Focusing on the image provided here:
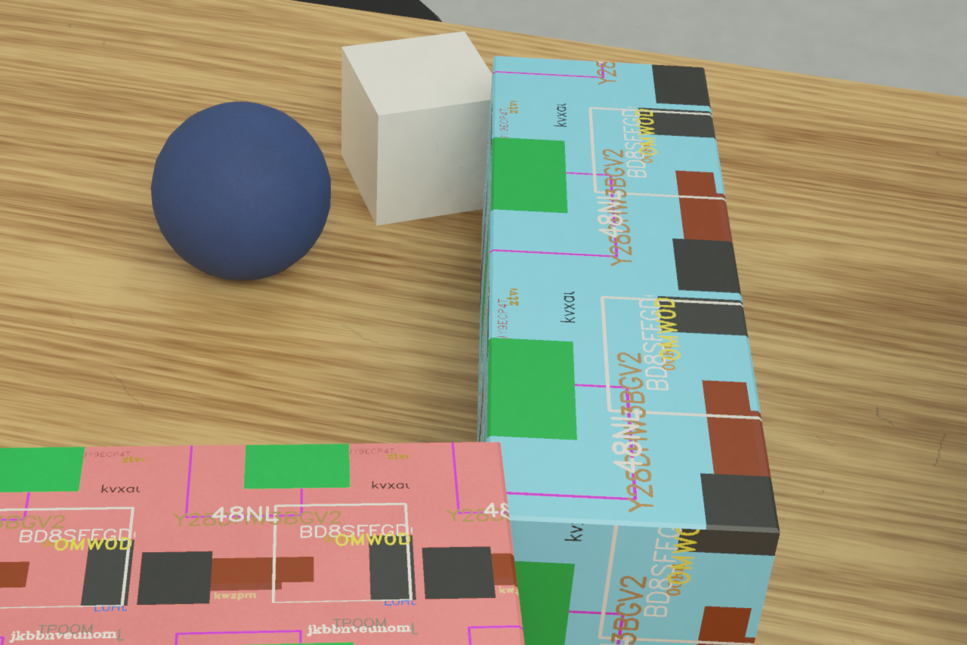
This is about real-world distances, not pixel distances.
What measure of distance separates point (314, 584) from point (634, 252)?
0.580 ft

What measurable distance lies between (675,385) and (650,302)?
33 millimetres

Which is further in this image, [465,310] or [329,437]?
[465,310]

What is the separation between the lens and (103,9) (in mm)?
692

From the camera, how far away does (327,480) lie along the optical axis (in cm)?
34.9

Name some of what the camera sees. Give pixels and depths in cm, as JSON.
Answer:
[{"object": "ball", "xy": [241, 191], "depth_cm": 52.5}]

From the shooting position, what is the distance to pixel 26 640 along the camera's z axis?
0.31 m

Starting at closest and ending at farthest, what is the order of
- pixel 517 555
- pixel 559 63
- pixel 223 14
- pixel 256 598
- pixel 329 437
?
pixel 256 598
pixel 517 555
pixel 329 437
pixel 559 63
pixel 223 14

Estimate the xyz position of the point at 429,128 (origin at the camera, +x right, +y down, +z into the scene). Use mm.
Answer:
(-18, -64, 573)

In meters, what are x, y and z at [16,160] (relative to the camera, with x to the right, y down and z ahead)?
(-0.163, -0.057, 0.609)

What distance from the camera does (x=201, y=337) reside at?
0.54 meters

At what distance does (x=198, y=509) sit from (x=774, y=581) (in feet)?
0.64

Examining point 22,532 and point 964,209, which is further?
point 964,209

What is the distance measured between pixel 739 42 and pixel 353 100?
73.87 inches

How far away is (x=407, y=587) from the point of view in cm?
32.8

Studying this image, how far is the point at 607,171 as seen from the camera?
50.2 centimetres

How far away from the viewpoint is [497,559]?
1.099ft

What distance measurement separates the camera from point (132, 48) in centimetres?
67.1
